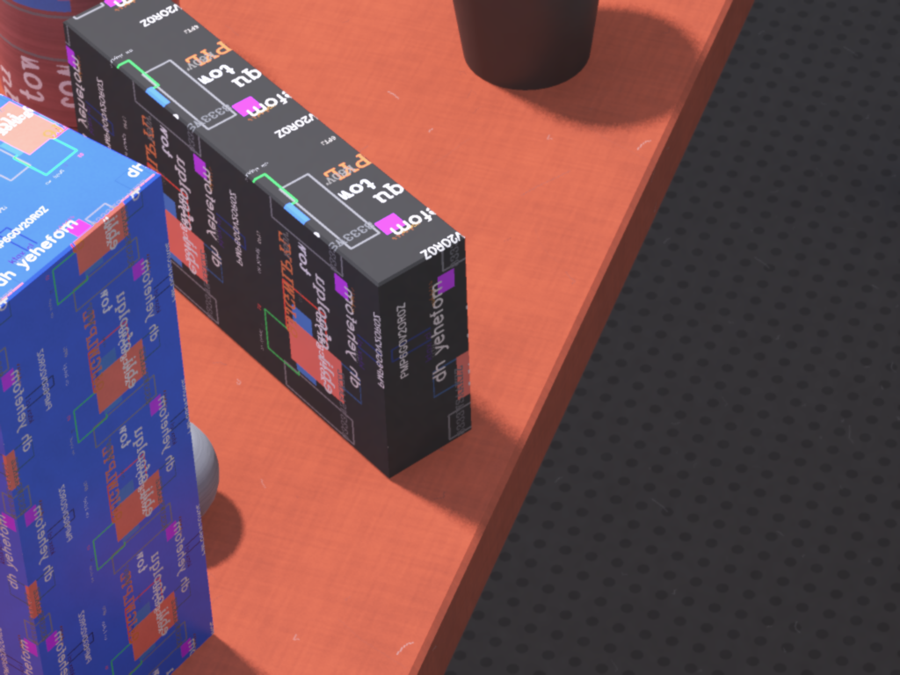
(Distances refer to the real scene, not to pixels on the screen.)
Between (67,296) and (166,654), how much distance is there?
17.2 centimetres

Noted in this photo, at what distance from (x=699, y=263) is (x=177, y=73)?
4.006ft

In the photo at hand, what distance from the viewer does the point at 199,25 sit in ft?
3.828

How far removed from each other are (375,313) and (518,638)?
1.038m

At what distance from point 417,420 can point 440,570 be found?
0.177 feet

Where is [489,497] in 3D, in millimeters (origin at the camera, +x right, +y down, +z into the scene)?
(13, 54, 1125)

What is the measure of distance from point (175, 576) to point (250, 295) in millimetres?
137

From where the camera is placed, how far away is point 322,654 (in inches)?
42.44

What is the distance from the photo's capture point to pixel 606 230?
47.98 inches

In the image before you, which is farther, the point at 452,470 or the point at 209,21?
the point at 209,21

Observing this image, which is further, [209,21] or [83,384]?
[209,21]

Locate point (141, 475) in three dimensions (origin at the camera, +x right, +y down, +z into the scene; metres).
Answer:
(-0.092, 0.041, 1.007)

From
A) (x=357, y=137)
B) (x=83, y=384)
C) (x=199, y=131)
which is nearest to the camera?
(x=83, y=384)

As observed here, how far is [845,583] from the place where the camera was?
6.967ft

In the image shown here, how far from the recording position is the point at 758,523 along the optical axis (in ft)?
7.094

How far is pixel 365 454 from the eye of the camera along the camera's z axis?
113.8 centimetres

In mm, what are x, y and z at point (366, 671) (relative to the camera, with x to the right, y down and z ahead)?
(-26, 106, 1073)

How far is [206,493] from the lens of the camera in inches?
43.30

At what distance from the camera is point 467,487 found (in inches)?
44.45

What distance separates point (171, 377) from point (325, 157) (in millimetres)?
143

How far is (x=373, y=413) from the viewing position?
44.01 inches

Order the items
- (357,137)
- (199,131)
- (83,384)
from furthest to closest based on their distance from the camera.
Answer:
(357,137) → (199,131) → (83,384)

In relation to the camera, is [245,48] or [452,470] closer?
[452,470]
